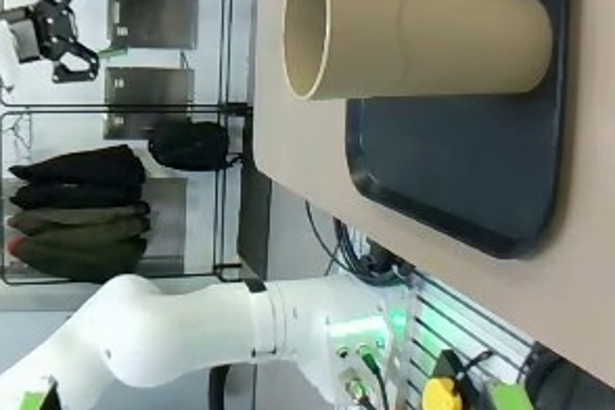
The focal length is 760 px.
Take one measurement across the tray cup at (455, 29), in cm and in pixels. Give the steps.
True size ~ 17.3 cm
Endpoints: (283, 29), (551, 29)
Apparent size = 551 - 283 = 268 px
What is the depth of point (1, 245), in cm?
420.2
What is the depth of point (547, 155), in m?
0.464
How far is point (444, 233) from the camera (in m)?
0.570
